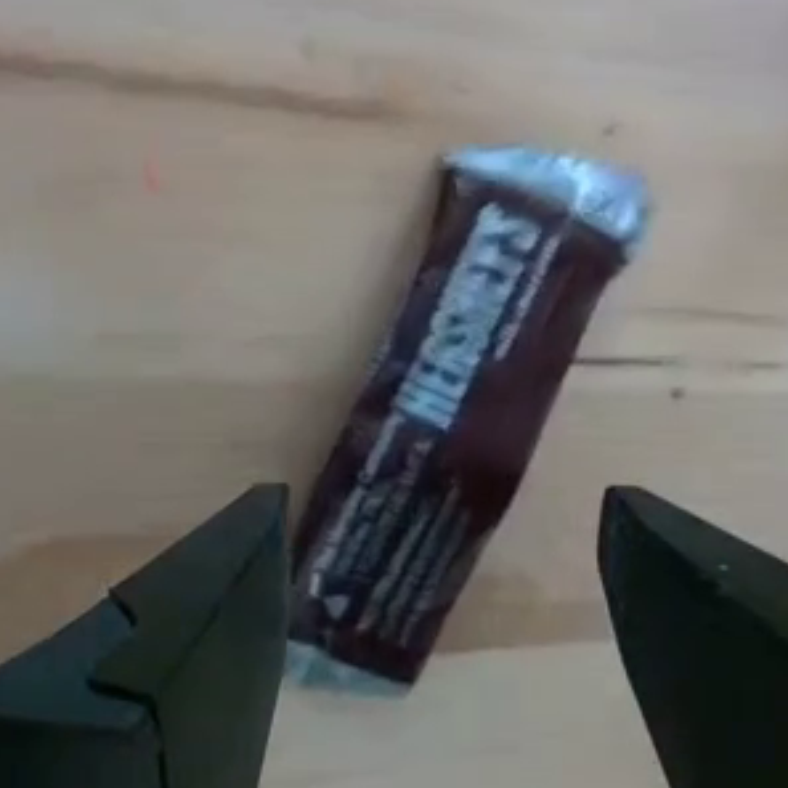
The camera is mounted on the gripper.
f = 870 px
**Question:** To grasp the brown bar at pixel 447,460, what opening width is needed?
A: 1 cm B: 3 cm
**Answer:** B

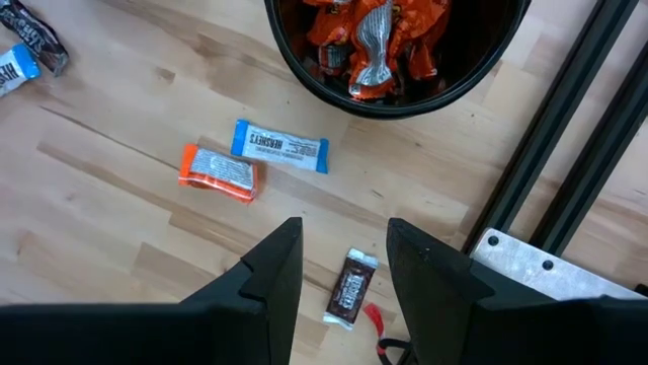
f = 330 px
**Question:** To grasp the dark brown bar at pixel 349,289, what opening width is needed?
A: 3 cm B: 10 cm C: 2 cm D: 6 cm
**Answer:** A

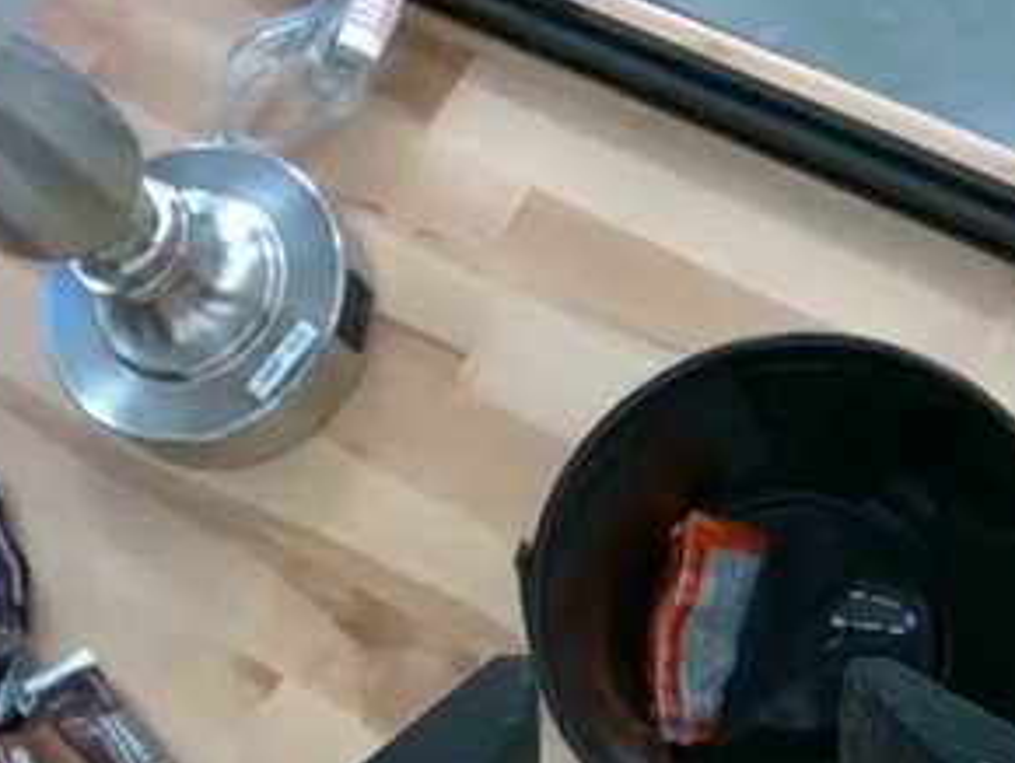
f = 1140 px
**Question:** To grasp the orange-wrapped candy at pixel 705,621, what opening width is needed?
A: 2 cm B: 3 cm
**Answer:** B

